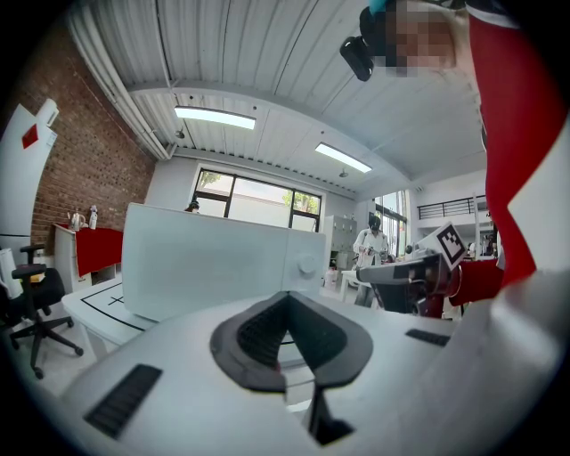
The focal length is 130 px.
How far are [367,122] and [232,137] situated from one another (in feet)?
7.969

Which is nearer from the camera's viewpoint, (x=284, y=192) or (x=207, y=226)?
(x=207, y=226)

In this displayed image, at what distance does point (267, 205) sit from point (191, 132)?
97.22 inches

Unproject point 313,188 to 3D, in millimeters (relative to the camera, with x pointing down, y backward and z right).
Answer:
(-1156, -3826, 818)

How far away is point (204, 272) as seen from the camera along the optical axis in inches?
10.21

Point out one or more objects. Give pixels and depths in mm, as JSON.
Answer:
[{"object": "microwave", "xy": [205, 262], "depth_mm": 261}, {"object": "round white knob", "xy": [307, 264], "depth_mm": 274}]

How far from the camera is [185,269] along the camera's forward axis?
9.80 inches

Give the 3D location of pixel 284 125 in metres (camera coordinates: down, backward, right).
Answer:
(-1.724, -1.940, -0.026)

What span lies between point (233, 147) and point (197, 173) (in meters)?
1.095

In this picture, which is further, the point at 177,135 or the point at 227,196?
the point at 227,196

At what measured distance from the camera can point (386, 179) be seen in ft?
9.888

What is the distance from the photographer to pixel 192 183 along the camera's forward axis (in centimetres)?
267.5

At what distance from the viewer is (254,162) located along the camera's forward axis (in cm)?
309.0

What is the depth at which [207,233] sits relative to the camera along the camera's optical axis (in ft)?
0.873

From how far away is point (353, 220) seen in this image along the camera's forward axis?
12.015 feet

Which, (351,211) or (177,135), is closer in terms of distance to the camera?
(177,135)

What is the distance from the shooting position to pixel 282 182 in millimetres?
3504

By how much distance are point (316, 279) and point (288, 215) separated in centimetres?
348.2
